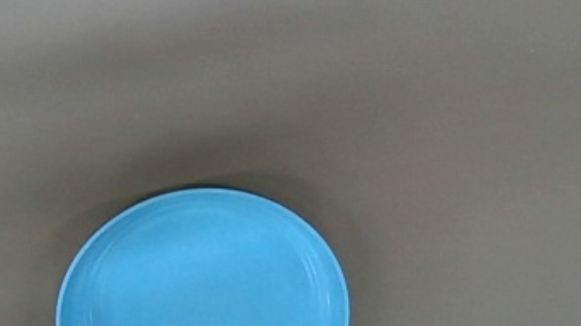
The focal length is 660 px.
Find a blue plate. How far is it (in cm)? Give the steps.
Pixel: (201, 308)
Endpoints: (56, 316), (347, 316)
Apparent size = 347 - 56 = 291 px
Real size ≈ 19.6 cm
Depth = focal length * real size / apparent size = 660 * 19.6 / 291 = 44.5 cm
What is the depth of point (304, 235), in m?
0.433
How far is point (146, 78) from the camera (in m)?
0.416
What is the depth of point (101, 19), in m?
0.404
